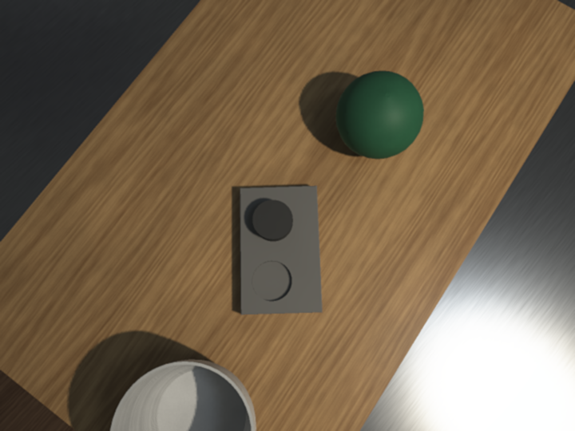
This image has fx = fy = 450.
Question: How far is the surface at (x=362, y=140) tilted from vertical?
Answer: Approx. 25°.

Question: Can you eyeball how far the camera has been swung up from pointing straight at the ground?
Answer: Approx. 12°.

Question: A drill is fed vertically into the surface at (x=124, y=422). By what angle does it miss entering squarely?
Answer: Approx. 86°.

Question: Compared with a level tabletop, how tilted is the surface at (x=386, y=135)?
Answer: Approx. 50°.

